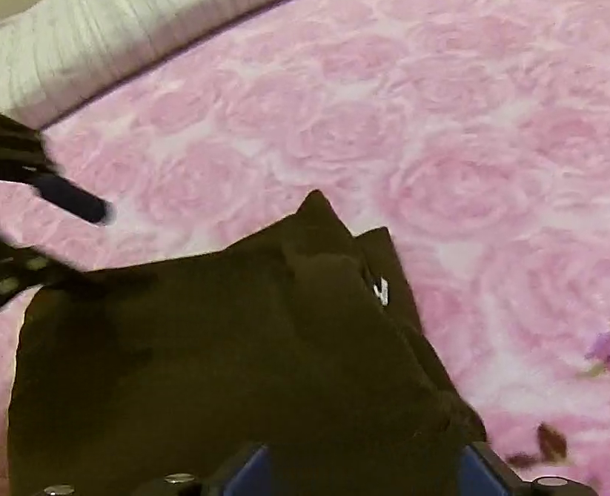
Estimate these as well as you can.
sensor-to-spot at (274, 27) distance (inches): 29.4
sensor-to-spot at (10, 333) distance (inches): 17.5
sensor-to-spot at (574, 442) distance (inches): 8.5
sensor-to-spot at (585, 21) distance (inches): 20.3
